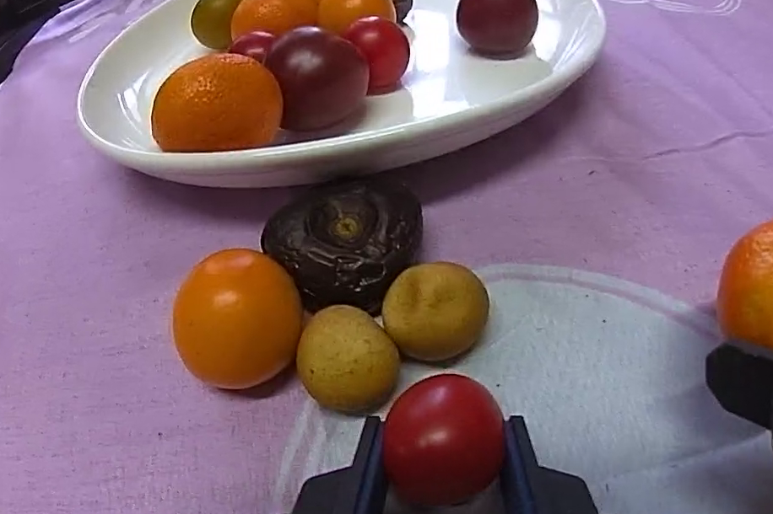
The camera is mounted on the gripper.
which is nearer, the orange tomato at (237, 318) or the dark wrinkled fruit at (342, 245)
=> Looks like the orange tomato.
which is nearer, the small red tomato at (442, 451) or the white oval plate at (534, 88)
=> Looks like the small red tomato.
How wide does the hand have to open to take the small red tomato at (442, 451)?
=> Looks like 2.6 centimetres.
